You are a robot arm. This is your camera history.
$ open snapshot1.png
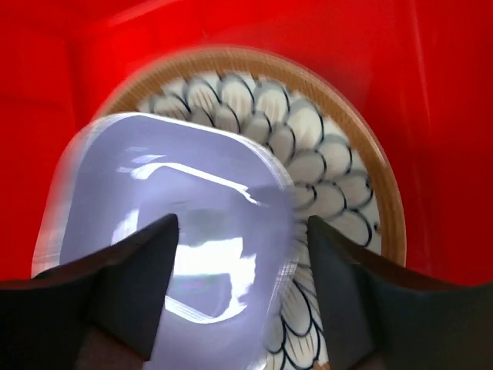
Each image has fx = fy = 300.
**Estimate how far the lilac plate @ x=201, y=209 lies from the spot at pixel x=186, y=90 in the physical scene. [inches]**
3 inches

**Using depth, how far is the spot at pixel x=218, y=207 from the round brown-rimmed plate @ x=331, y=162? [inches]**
3 inches

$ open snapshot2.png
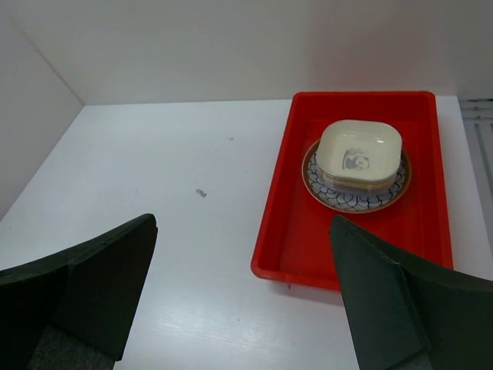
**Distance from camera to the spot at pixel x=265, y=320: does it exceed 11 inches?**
yes

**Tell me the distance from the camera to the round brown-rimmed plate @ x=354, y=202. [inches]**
22 inches

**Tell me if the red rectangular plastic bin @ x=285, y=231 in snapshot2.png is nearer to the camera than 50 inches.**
yes

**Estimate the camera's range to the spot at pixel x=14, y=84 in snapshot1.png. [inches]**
8 inches

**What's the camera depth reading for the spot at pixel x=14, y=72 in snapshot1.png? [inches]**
8 inches

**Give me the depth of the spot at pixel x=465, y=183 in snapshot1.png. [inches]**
6 inches

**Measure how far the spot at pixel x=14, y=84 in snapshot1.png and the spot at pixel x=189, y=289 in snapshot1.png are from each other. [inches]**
7 inches

